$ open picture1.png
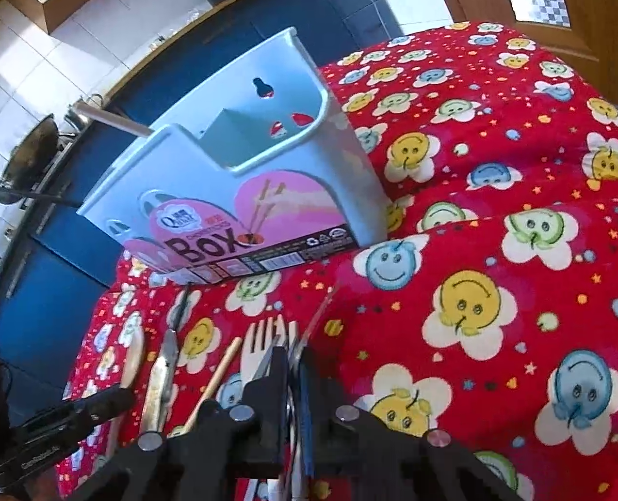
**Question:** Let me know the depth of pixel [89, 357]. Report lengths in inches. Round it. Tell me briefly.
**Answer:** 11 inches or so.

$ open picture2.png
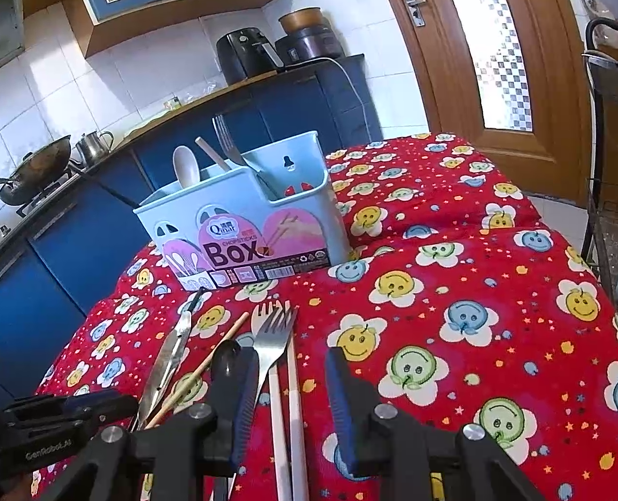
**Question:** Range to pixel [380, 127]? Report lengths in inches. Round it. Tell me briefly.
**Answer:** 61 inches, roughly.

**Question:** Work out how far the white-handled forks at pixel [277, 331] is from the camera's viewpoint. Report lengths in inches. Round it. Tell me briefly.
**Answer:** I'd estimate 8 inches.

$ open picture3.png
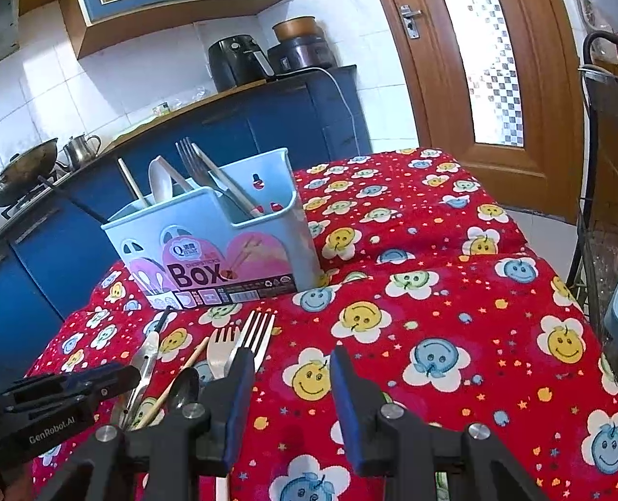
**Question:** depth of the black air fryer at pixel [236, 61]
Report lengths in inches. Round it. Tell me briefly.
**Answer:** Roughly 42 inches from the viewpoint.

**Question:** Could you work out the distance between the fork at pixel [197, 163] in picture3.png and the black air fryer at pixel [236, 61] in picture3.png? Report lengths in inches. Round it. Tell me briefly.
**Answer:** It comes to 45 inches.

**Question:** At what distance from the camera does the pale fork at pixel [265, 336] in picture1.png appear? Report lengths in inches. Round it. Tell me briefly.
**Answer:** Its depth is about 6 inches.

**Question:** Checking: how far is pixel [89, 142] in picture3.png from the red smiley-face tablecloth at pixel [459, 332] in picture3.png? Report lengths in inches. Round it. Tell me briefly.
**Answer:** 51 inches

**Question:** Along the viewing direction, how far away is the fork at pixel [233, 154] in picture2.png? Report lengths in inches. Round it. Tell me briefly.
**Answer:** It's 10 inches away.

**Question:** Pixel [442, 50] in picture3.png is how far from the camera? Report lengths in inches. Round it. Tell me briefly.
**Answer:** Around 41 inches.

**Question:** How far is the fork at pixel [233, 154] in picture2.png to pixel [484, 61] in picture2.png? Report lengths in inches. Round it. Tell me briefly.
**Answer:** roughly 54 inches

